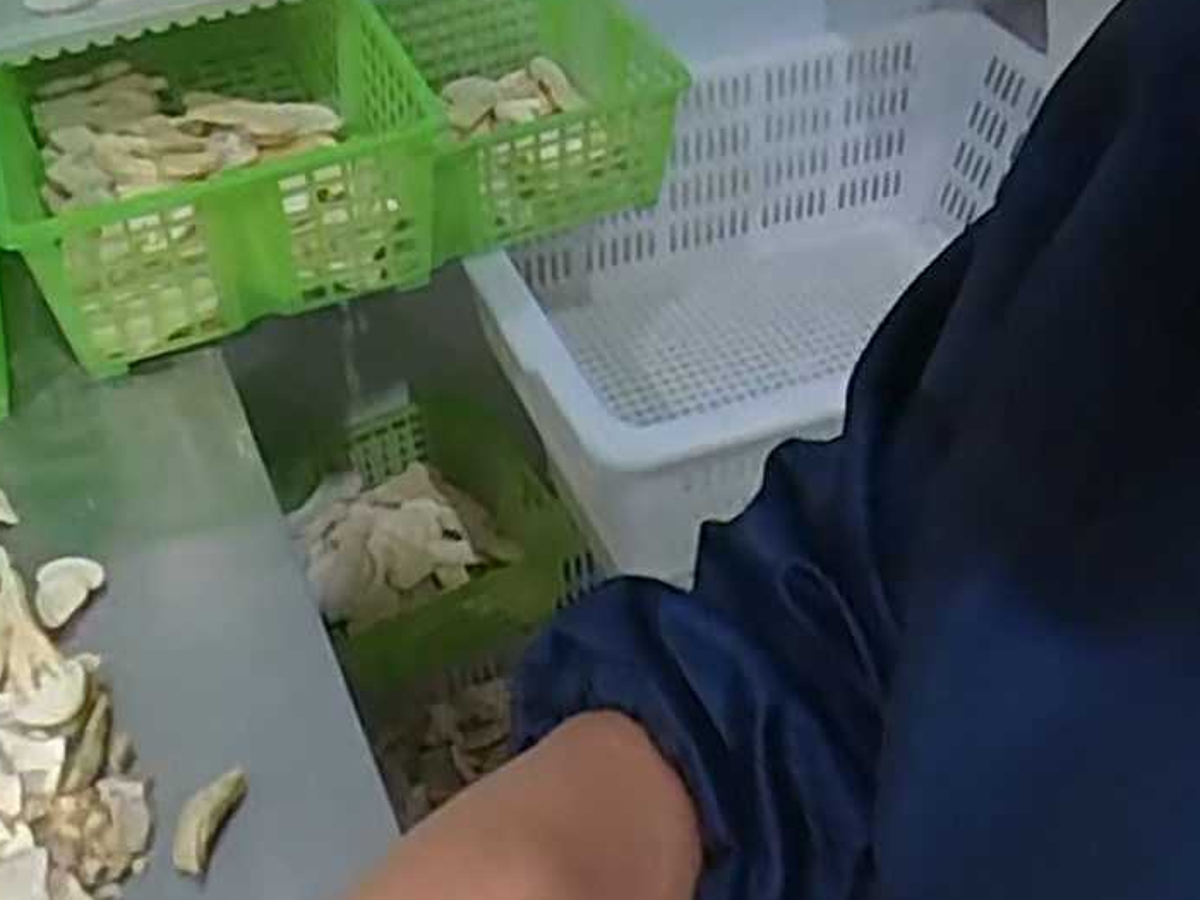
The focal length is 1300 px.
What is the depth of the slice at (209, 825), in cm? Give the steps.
Edge pixels: (237, 766), (182, 874)
Real size: about 4.3 cm
Size in pixels = sqrt((237 - 182)^2 + (874 - 766)^2) = 121 px
Depth = focal length * real size / size in pixels = 1300 * 4.3 / 121 = 46.2 cm
